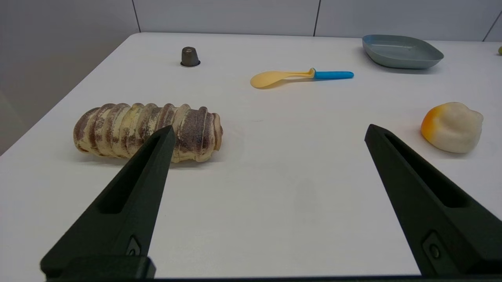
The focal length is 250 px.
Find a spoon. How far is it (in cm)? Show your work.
Location: (265, 78)
Edge pixels: (250, 81), (339, 71)
Size in the image = sqrt((339 - 250)**2 + (81 - 71)**2) = 90 px
Physical size ~ 15.1 cm
Distance = focal length * physical size / size in the image = 250 * 15.1 / 90 = 41.9 cm
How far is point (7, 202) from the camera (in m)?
0.223
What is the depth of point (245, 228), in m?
0.210
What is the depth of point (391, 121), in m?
0.334
